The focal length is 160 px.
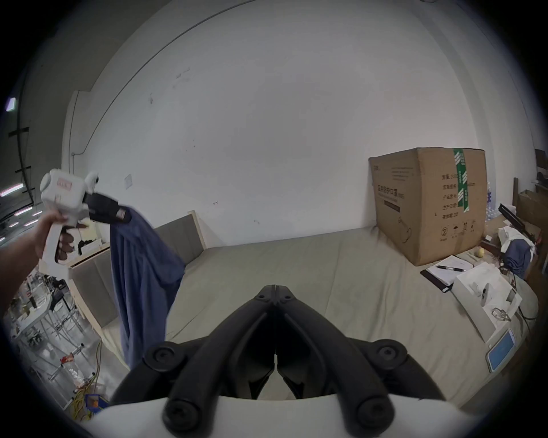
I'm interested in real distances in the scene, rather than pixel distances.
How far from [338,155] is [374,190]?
361 mm

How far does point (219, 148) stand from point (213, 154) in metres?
0.072

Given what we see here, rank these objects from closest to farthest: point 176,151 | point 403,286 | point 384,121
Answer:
point 403,286, point 384,121, point 176,151

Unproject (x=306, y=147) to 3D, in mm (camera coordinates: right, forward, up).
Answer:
(232, 1062, 505)

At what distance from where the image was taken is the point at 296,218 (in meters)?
1.218

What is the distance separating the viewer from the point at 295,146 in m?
1.075

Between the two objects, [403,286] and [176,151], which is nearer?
[403,286]

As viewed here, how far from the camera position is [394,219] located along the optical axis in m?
0.742

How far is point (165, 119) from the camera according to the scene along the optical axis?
1.224m

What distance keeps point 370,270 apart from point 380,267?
50 millimetres

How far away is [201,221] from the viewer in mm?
1418

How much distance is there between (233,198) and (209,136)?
1.899 ft

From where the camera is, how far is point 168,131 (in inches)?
49.40

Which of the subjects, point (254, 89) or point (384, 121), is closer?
point (384, 121)

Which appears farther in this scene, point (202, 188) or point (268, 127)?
point (202, 188)

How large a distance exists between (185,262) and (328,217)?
117.6 cm

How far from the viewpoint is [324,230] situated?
1.190m

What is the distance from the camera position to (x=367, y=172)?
1.008 metres

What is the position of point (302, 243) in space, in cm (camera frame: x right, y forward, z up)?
(19.5, 108.5, -16.2)

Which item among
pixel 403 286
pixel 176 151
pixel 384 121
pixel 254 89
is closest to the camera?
pixel 403 286

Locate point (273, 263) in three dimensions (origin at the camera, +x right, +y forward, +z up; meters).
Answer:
(-0.003, 0.896, -0.253)

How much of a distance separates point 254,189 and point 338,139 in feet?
2.382

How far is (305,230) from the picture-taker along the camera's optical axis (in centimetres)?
122.5
